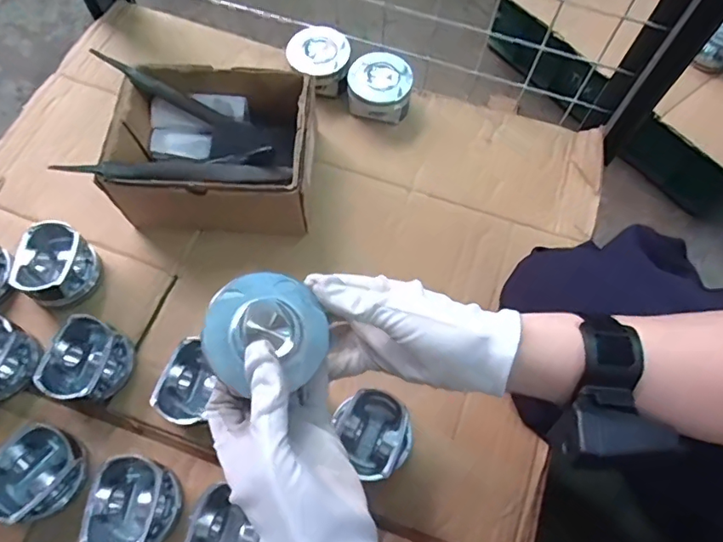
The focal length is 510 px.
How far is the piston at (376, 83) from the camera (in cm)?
62.1
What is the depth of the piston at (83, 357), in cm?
47.7
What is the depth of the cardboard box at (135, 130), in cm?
55.4
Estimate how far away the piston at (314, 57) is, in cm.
62.7
